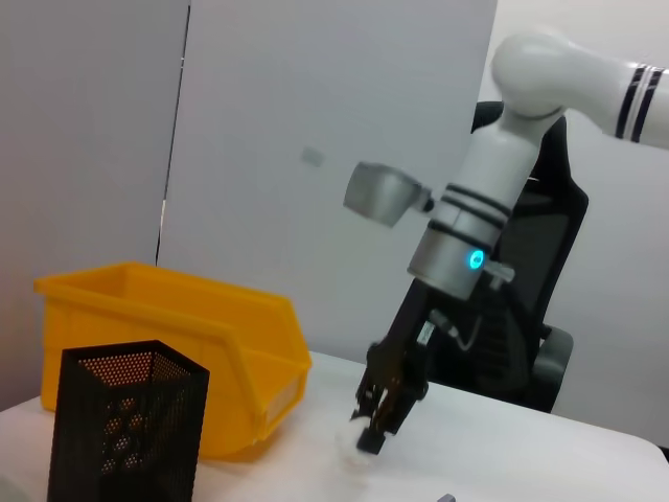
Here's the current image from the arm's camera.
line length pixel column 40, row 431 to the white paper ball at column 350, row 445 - 25.8 centimeters
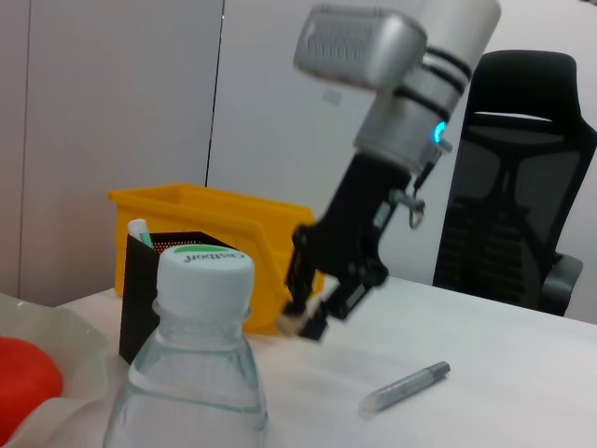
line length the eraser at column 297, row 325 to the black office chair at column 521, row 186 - 142.8 centimeters
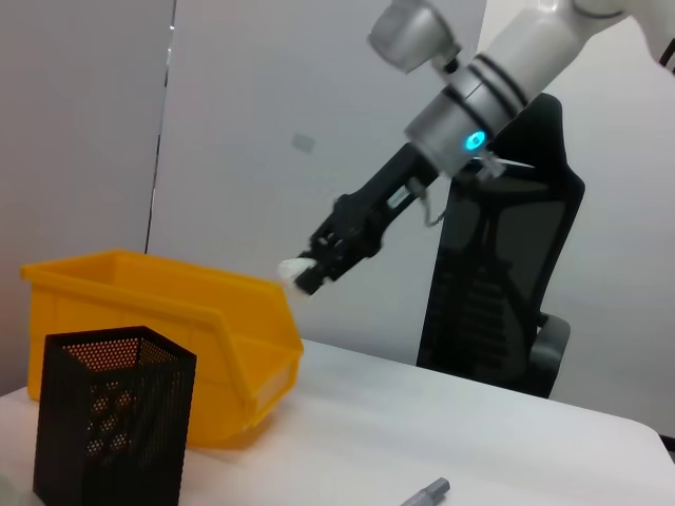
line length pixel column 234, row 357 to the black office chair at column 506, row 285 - 131.4 centimeters
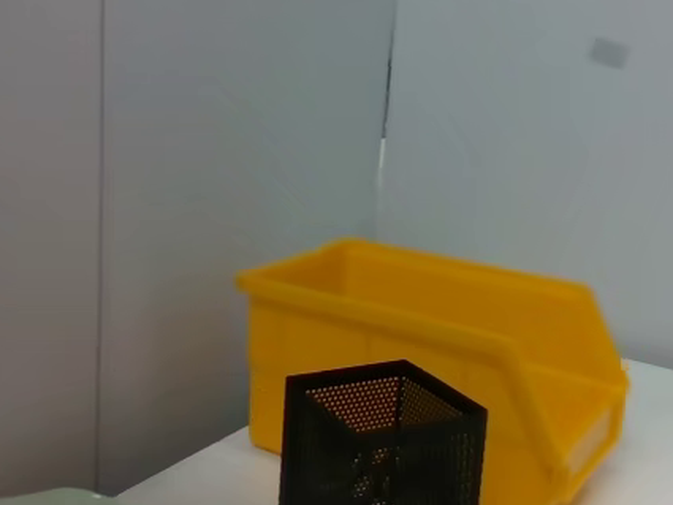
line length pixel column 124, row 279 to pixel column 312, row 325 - 12.6 centimeters
